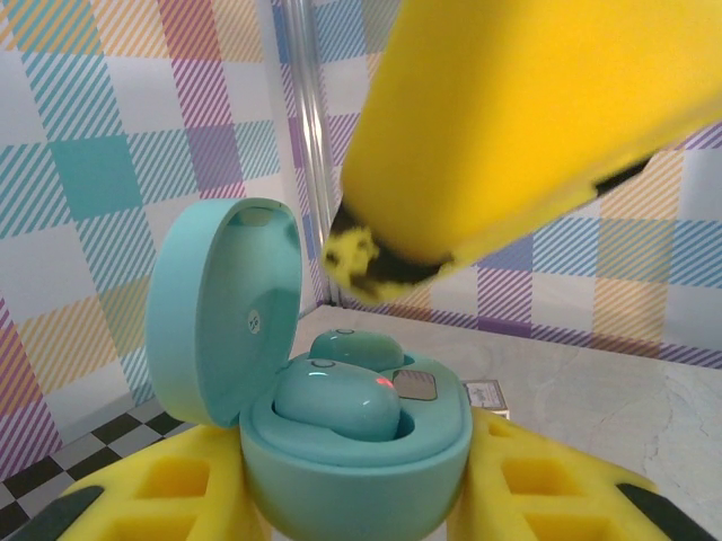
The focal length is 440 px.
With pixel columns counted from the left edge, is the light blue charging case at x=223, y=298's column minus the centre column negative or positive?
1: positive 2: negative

2

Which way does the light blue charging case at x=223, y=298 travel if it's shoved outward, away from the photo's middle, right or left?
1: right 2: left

2

